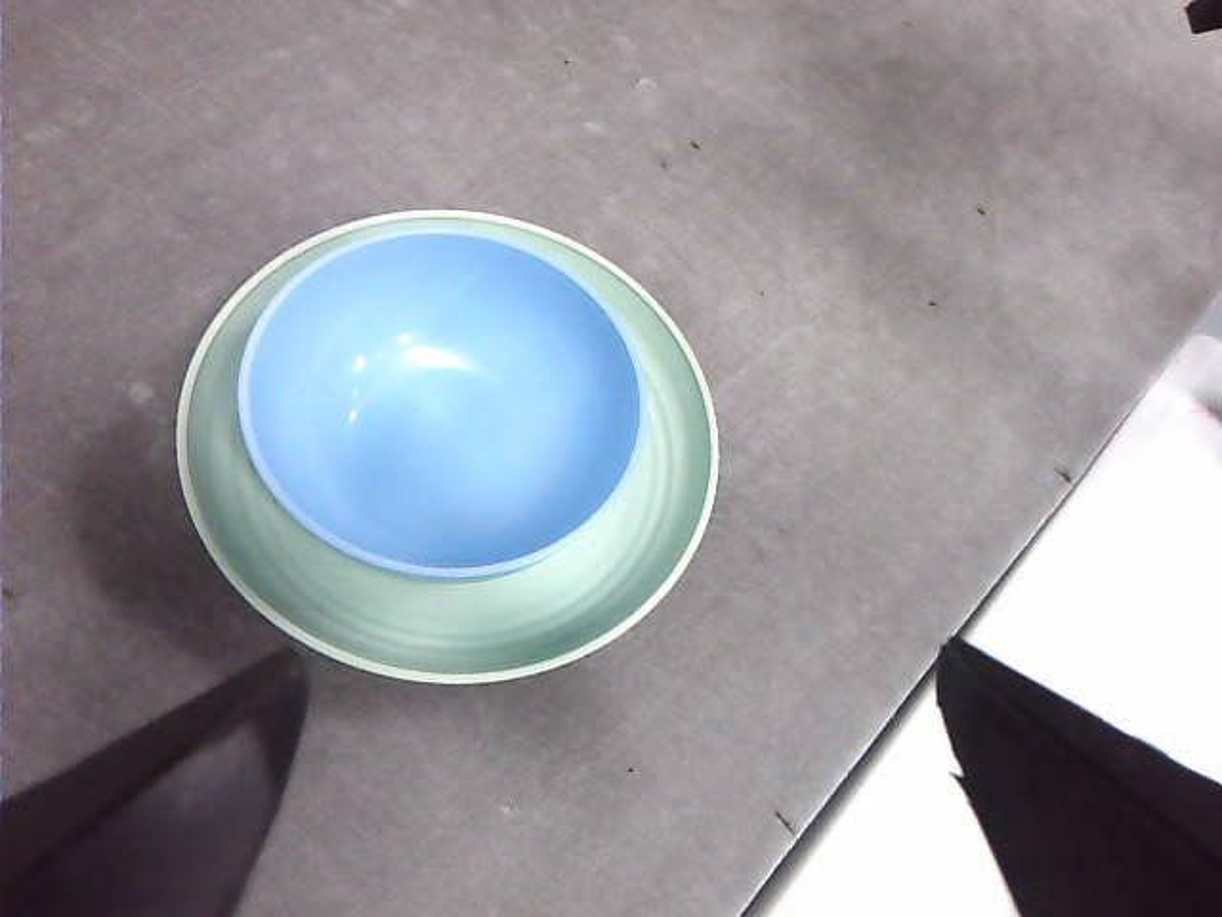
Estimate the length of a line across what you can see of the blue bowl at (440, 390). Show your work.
Physical size ≈ 13.0 cm
Edge pixels: (307, 270), (569, 532)
Size in pixels = √((569 − 307)² + (532 − 270)²) = 371 px
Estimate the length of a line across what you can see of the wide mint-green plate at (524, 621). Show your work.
Physical size ≈ 19.4 cm
Edge pixels: (178, 446), (716, 446)
Size in pixels = 716 − 178 = 538 px
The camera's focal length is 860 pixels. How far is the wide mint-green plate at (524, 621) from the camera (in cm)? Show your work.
Depth = focal length × physical size ÷ size in pixels = 860 × 19.4 ÷ 538 = 31.0 cm
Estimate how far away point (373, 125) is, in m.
0.414
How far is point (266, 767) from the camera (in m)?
0.110
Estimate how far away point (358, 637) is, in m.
0.279
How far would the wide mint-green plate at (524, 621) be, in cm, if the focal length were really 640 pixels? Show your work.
Depth = focal length × physical size ÷ size in pixels = 640 × 19.4 ÷ 538 = 23.1 cm
